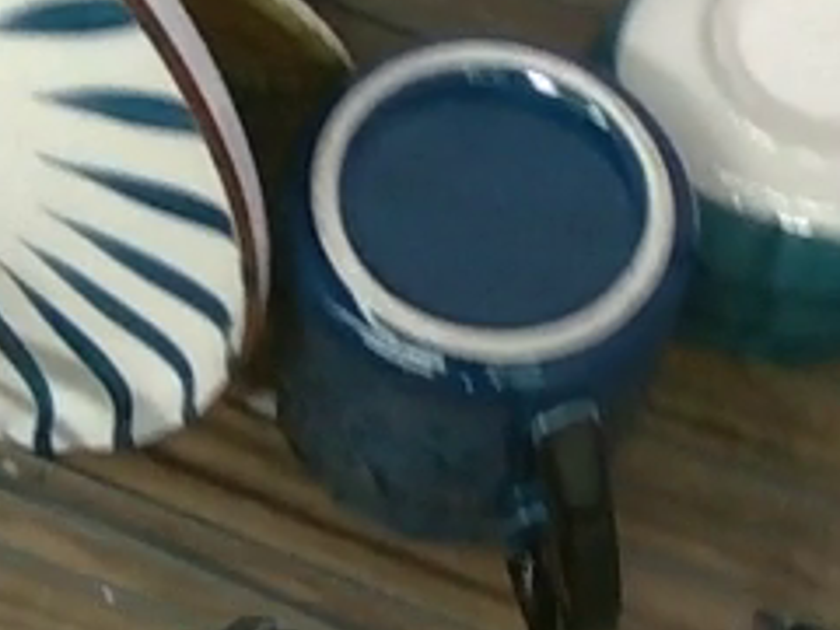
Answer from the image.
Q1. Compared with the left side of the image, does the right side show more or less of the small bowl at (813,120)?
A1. more

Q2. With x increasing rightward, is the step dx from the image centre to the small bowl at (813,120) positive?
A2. yes

